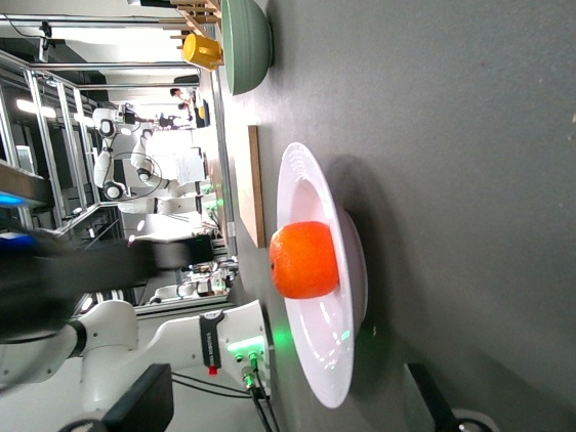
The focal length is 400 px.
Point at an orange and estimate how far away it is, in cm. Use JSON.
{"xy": [303, 260], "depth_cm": 31.5}
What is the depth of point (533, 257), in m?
0.143
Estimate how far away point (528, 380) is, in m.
0.151
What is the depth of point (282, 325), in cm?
70.7
